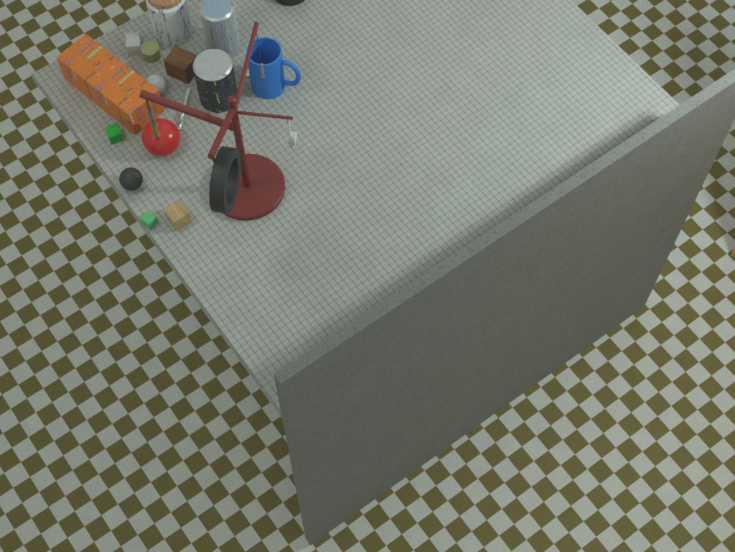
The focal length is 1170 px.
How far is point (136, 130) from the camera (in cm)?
220.9
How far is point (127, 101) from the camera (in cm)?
217.1
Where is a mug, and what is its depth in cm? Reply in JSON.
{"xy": [270, 69], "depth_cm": 217.7}
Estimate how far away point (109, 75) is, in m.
2.198
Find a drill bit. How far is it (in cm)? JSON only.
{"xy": [184, 102], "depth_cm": 224.2}
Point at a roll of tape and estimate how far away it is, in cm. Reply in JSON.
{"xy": [225, 180], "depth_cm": 185.7}
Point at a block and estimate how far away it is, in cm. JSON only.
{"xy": [180, 65], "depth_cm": 223.7}
